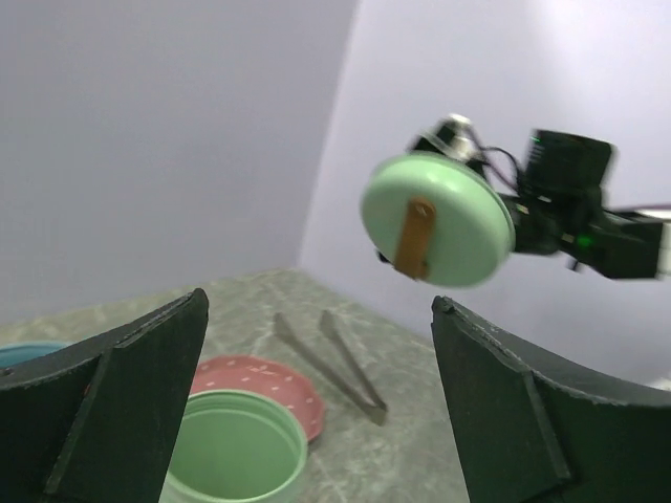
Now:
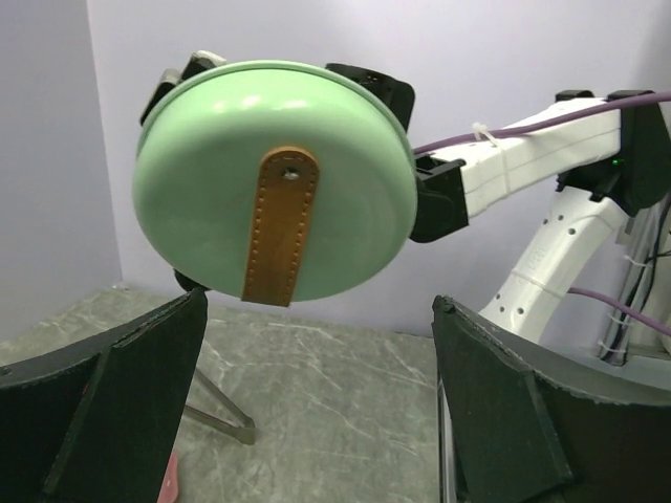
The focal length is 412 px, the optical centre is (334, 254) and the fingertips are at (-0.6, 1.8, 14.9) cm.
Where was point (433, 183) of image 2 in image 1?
[632, 229]
